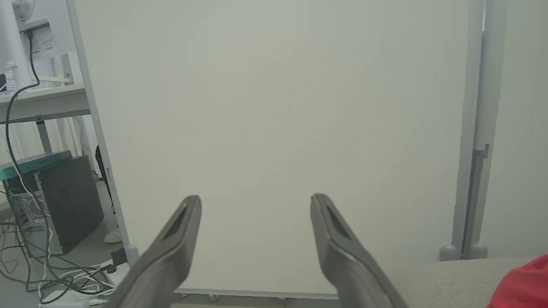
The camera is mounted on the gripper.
**Estimate how far the spot at pixel (280, 113) lies from the spot at pixel (269, 103) in the physical scene.
[1] 5.6 cm
[2] 3.7 cm**
2

**The spot at pixel (541, 297) or the spot at pixel (269, 103): which one is farther away from the camera?
[1] the spot at pixel (269, 103)
[2] the spot at pixel (541, 297)**
1

**Camera-to-spot at pixel (133, 43) range?
[1] 68.2 cm
[2] 138.0 cm**
1

**Estimate the distance between the camera and the spot at pixel (114, 102).
[1] 16.6 cm
[2] 153.6 cm
[3] 73.1 cm
[4] 34.8 cm**
3

